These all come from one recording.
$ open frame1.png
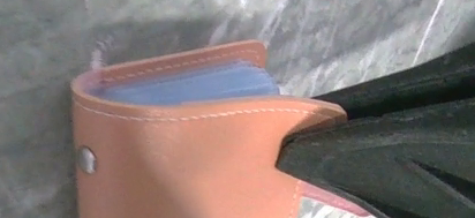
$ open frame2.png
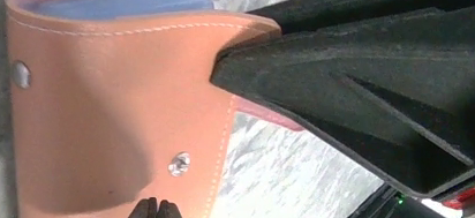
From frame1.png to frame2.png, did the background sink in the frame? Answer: no
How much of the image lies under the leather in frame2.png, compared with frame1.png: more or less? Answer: more
